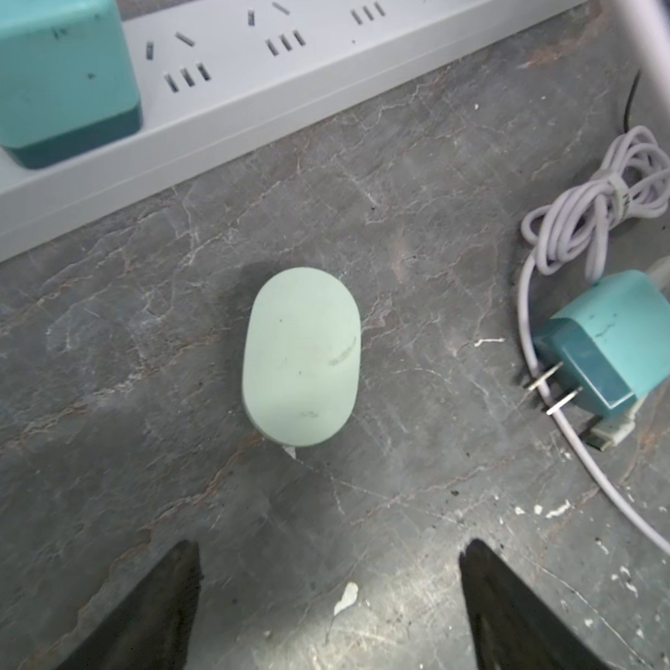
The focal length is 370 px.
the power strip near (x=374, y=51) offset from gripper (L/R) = Right by 0.8 inches
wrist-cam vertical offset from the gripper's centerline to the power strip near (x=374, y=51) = Up by 4.7 inches
